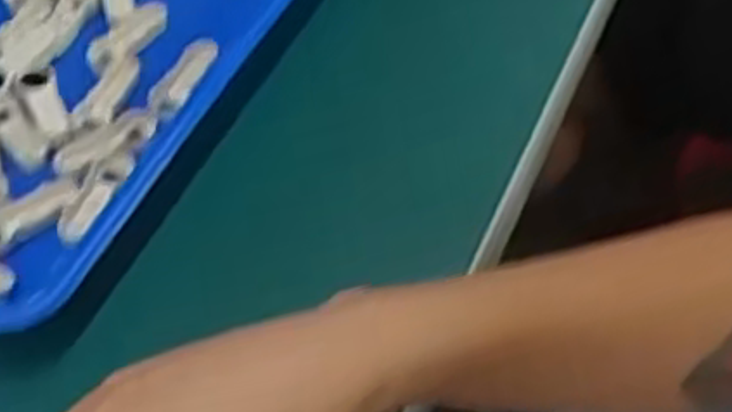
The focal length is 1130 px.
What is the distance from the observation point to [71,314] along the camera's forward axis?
0.45 metres

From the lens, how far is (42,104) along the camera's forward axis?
0.52 m

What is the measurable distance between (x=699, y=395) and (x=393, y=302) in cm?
12.1

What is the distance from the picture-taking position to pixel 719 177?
1003mm

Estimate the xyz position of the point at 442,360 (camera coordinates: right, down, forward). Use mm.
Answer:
(24, 49, 368)

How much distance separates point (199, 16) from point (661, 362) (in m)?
0.29

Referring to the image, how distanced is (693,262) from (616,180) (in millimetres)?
586

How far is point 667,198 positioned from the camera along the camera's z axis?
1006 millimetres

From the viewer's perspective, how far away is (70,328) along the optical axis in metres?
0.45

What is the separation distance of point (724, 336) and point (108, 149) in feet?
0.89

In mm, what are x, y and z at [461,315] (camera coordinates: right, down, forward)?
(31, 36, 380)

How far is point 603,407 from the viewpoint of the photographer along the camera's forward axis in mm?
416

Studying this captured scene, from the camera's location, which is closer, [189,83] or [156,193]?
[156,193]

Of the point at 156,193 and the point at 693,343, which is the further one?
the point at 156,193

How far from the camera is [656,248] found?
0.43m

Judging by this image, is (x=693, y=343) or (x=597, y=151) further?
(x=597, y=151)

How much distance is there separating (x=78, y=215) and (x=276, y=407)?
17.8 cm

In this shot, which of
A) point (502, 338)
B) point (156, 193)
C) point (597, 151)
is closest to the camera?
point (502, 338)

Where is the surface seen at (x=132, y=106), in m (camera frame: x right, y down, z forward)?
(-0.112, -0.048, 0.534)

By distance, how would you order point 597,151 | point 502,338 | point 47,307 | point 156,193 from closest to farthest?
1. point 502,338
2. point 47,307
3. point 156,193
4. point 597,151

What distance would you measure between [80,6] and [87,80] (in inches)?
2.29

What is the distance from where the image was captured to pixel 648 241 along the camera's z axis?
1.416ft

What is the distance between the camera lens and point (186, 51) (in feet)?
1.83
